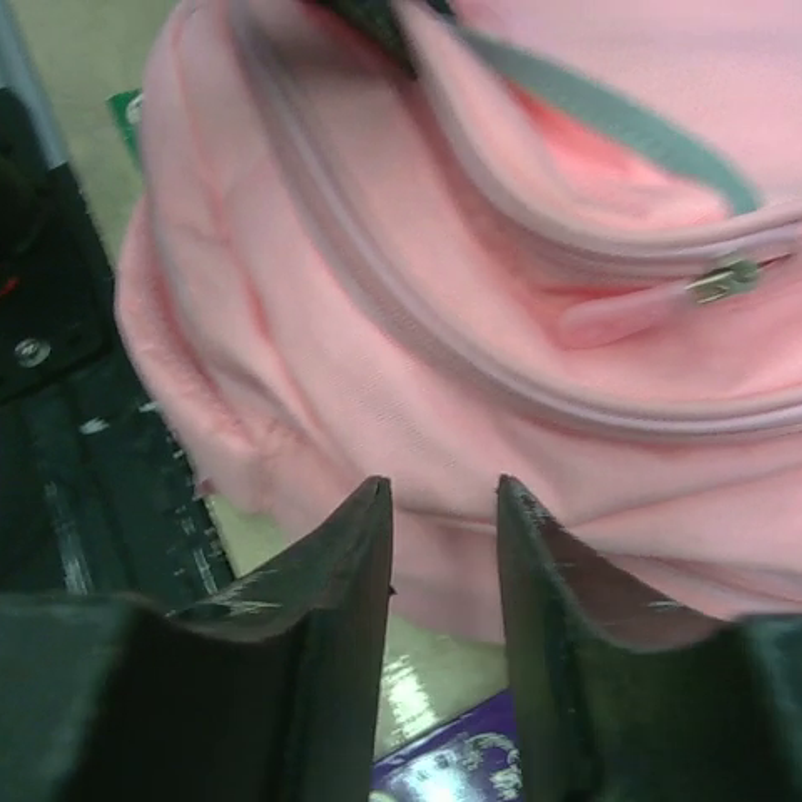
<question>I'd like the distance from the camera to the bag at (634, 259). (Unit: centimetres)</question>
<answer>14.0 centimeters</answer>
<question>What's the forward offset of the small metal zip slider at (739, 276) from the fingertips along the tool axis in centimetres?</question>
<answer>3.3 centimeters</answer>
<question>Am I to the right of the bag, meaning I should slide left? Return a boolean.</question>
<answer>false</answer>
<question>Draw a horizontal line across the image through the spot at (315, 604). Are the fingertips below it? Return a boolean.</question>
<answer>false</answer>
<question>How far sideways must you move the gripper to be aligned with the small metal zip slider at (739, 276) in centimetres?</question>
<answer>right: 6.5 centimeters</answer>
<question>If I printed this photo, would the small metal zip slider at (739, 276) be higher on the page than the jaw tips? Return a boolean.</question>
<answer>true</answer>
